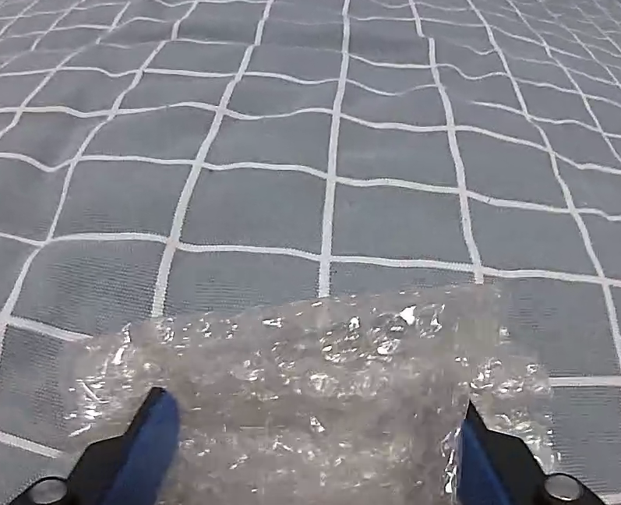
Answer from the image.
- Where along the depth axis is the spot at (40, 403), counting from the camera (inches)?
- Approx. 4.4 in
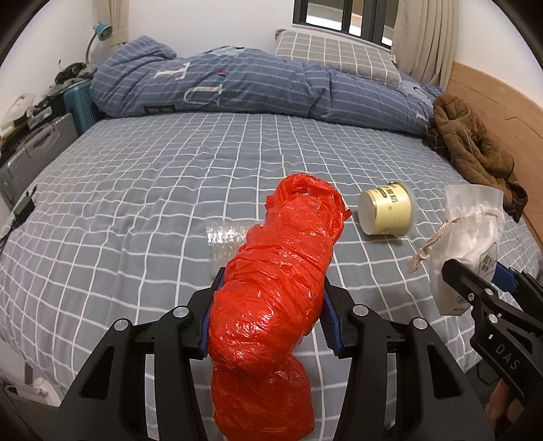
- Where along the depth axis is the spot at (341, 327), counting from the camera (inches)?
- Approx. 2.7 in
